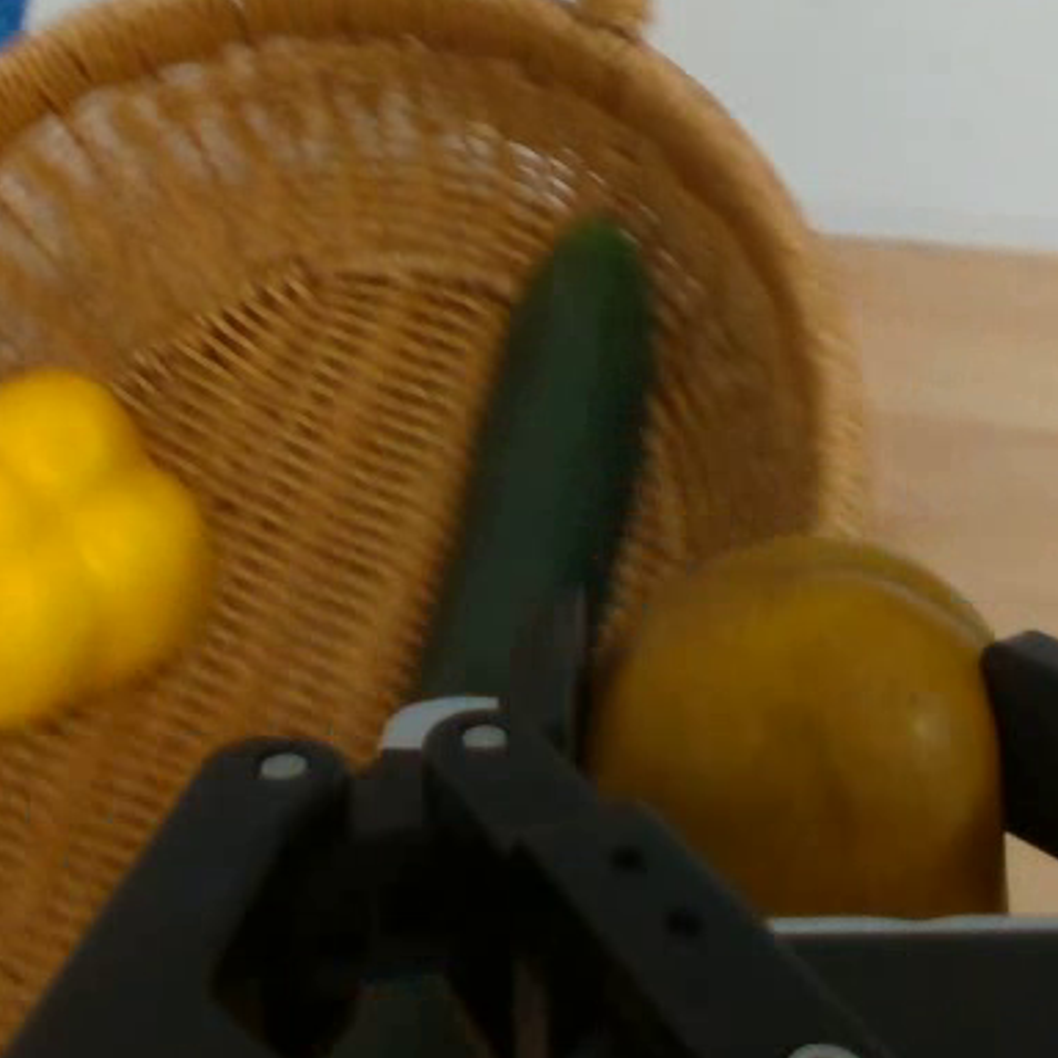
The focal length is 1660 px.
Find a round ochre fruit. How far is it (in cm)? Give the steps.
Location: (800, 706)
Edges: (593, 727), (993, 727)
Size in pixels = 993 - 593 = 400 px
Actual size ~ 4.1 cm
Depth = focal length * actual size / size in pixels = 1660 * 4.1 / 400 = 17.0 cm
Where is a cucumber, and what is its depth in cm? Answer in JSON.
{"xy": [552, 444], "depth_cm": 34.3}
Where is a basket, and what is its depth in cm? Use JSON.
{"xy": [428, 4], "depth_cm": 37.5}
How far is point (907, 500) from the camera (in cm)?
38.5
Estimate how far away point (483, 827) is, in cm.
12.9
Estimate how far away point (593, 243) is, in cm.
37.5
